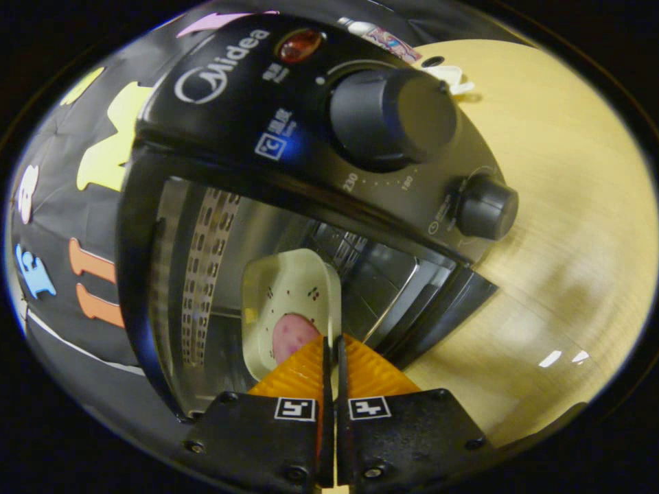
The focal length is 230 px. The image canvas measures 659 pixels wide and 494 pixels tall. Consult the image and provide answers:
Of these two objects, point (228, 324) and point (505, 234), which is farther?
point (228, 324)

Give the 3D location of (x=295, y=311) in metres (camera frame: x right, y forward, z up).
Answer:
(-0.029, 0.178, -0.062)

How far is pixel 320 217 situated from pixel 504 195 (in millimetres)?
84

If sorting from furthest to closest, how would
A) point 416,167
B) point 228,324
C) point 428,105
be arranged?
point 228,324
point 416,167
point 428,105

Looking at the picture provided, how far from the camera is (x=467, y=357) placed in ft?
0.414

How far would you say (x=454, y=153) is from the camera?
71 mm

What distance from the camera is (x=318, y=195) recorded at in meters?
0.063

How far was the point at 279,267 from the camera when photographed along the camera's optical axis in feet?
0.657

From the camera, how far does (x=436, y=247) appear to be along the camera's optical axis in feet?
0.327

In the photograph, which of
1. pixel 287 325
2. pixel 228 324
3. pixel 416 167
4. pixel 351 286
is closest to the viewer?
pixel 416 167

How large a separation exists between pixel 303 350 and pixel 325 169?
11.0 cm

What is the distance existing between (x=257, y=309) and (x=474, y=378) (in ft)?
0.735

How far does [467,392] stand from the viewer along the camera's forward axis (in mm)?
109

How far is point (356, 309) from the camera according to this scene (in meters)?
0.201

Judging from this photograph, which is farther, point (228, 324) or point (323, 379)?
point (228, 324)

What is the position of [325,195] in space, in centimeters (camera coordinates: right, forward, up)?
(-0.1, 6.3, 1.7)

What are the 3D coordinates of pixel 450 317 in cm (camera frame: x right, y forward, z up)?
(8.3, 12.7, -5.4)

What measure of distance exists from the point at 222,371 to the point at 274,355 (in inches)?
4.06

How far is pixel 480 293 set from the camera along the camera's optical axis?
0.375 ft

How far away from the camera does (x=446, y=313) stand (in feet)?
0.428

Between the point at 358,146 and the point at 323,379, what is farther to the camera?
the point at 323,379

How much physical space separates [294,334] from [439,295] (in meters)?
0.122
